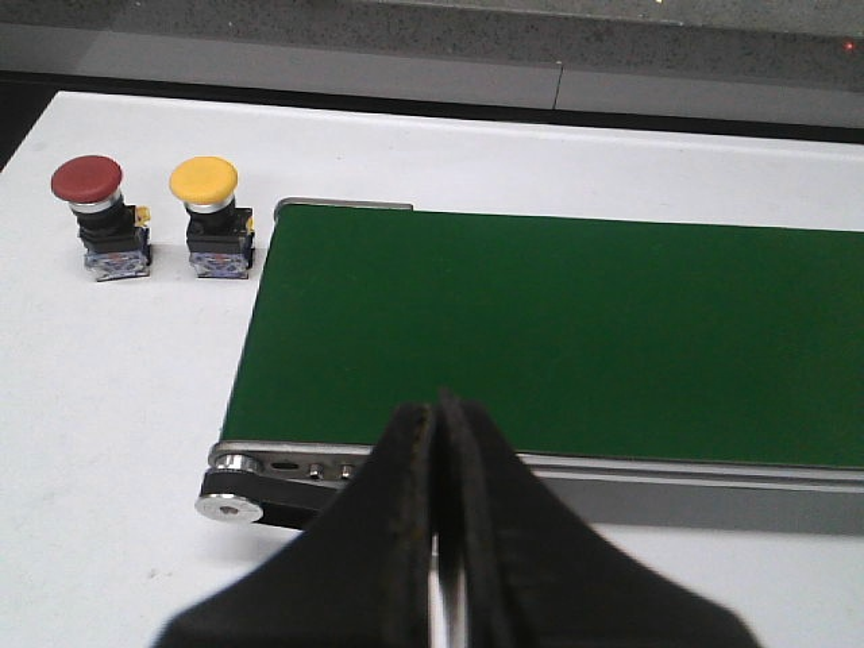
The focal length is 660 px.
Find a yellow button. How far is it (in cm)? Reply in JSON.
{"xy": [203, 181], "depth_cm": 38.2}
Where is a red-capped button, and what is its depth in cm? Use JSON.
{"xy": [88, 178], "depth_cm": 37.8}
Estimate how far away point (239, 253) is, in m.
0.415
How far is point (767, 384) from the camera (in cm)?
31.9
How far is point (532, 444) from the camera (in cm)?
29.3
